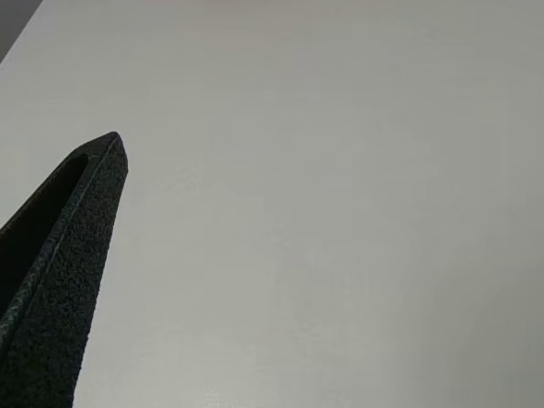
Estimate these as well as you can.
The distance between the lens and pixel (376, 221) is 283mm.
The camera sees pixel (311, 136) at a depth of 333mm.
The distance between the camera and pixel (62, 17) comes out to 501mm.
Ranking pixel (164, 27) and pixel (193, 209) by depth, the farther comes out as pixel (164, 27).
